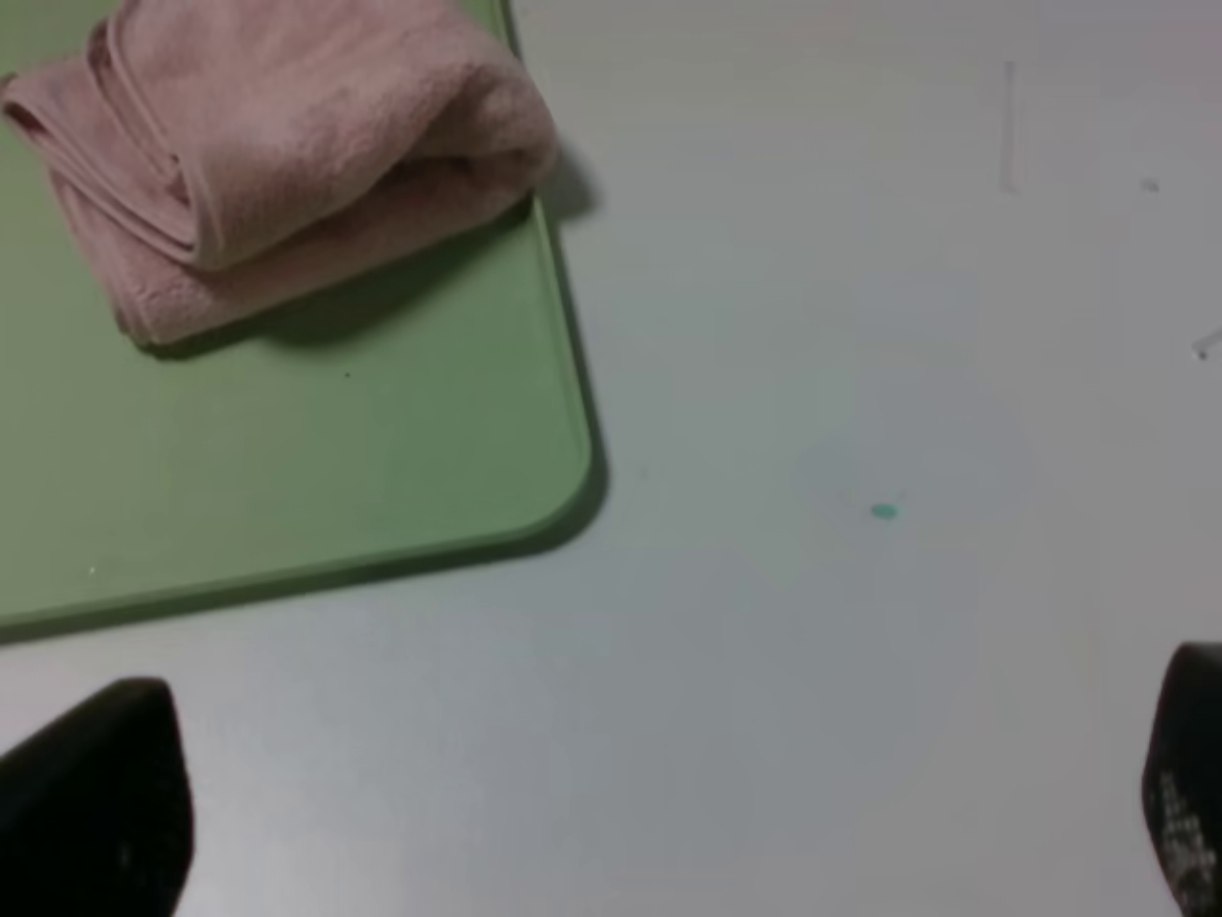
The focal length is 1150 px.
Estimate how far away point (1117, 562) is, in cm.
39.4
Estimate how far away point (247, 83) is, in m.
0.446
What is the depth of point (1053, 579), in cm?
39.0
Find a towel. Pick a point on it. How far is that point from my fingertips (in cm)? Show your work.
Where the fingertips would meet: pixel (651, 747), depth ~ 12.4 cm
Towel: pixel (249, 153), depth ~ 39.9 cm
Forward = object depth - fingertip depth = 39.9 - 12.4 = 27.5 cm
Right of the fingertips ~ -13.0 cm
Down from the fingertips ~ -13.7 cm
Distance = sqrt(forward**2 + right**2 + down**2) = sqrt(27.5**2 + (-13.0)**2 + (-13.7)**2) = 33.4 cm
